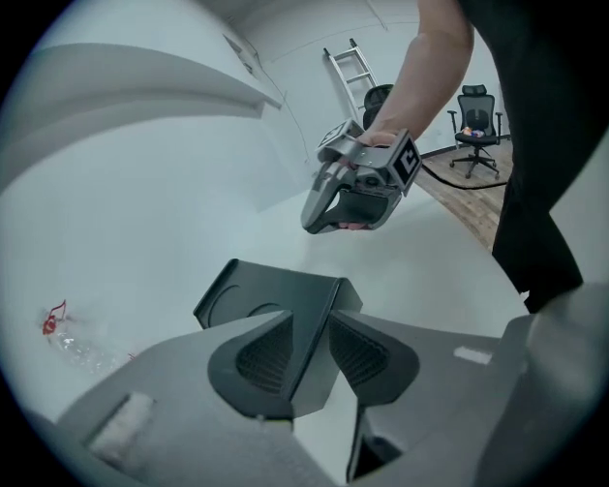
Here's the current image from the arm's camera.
The spot at pixel <344, 344> lies at a distance from the box near <277, 287> of about 4.0in.
The spot at pixel <276, 177> lies at a distance from the spot at pixel <402, 151> of about 40.3in.
The spot at pixel <286, 350> lies at a distance from the spot at pixel <417, 236> of about 9.5in.
The spot at pixel <375, 143> lies at a distance from the spot at pixel <260, 305> of about 9.8in.
From the lens, the spot at pixel <402, 151> is about 4.9in away.
For the spot at pixel <276, 177> versus the box near <277, 287>, the deeper object is the spot at pixel <276, 177>.
Measured from the camera, the spot at pixel <375, 143> is 6.2in away.
